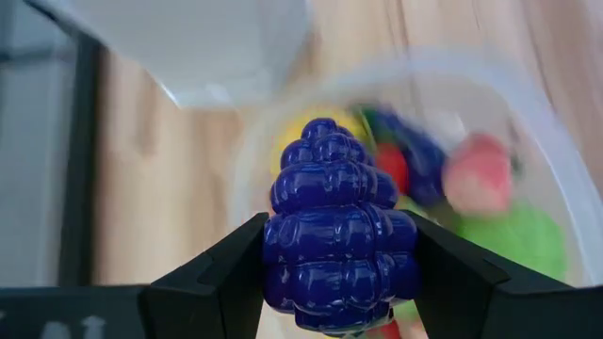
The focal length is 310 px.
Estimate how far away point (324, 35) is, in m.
0.23
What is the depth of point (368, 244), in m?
0.07
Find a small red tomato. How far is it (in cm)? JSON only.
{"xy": [390, 161], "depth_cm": 14.9}
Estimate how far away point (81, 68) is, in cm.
25.4
